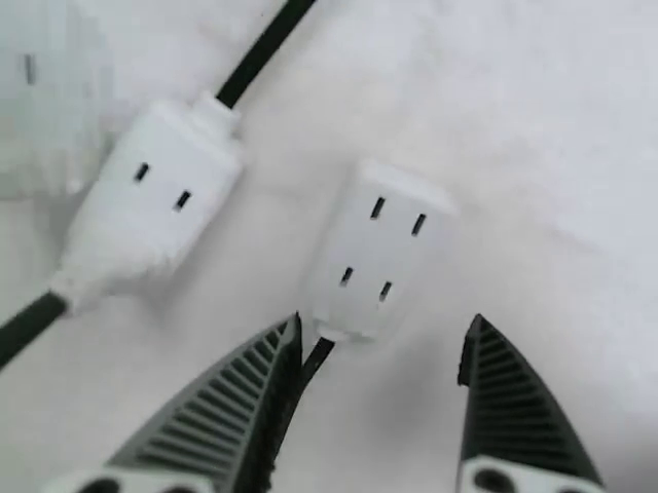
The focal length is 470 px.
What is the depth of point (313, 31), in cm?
11.2
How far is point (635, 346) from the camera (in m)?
0.162
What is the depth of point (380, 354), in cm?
16.3
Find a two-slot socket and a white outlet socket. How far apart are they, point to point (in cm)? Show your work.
Two-slot socket: at (380, 202), depth: about 13.5 cm
White outlet socket: at (382, 238), depth: about 13.9 cm
Offset across the image: about 1.0 cm
Depth offset = 13.9 - 13.5 = 0.4 cm
Straight-line distance = sqrt(offset across the image^2 + depth offset^2) = sqrt(1.0^2 + 0.4^2) = 1.1 cm
